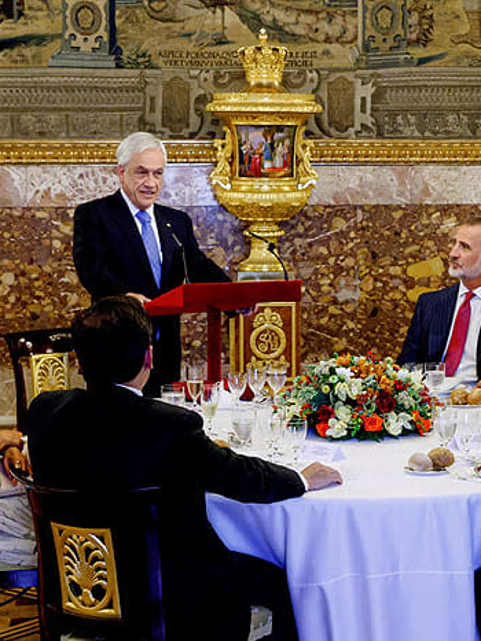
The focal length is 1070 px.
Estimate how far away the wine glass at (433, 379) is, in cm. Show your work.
Opposite edges: (434, 363), (435, 395)
Real size across the line of sight: about 11.8 cm
Size in pixels = sqrt((435 - 434)^2 + (395 - 363)^2) = 32 px
Distance from the camera = focal length * real size / size in pixels = 1070 * 11.8 / 32 = 394.6 cm
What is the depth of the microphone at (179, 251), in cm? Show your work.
Opposite edges: (170, 221), (187, 283)
Real size across the line of sight: about 30.7 cm
Size in pixels = sqrt((187 - 170)^2 + (283 - 221)^2) = 64 px
Distance from the camera = focal length * real size / size in pixels = 1070 * 30.7 / 64 = 513.3 cm
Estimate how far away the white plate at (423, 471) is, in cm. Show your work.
Opposite edges: (404, 470), (448, 471)
Real size across the line of sight: about 12.2 cm
Size in pixels = sqrt((448 - 404)^2 + (471 - 470)^2) = 44 px
Distance from the camera = focal length * real size / size in pixels = 1070 * 12.2 / 44 = 296.7 cm
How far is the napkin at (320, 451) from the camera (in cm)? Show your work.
Opposite edges: (302, 455), (344, 454)
Real size across the line of sight: about 12.6 cm
Size in pixels = sqrt((344 - 302)^2 + (455 - 454)^2) = 42 px
Distance from the camera = focal length * real size / size in pixels = 1070 * 12.6 / 42 = 321.0 cm
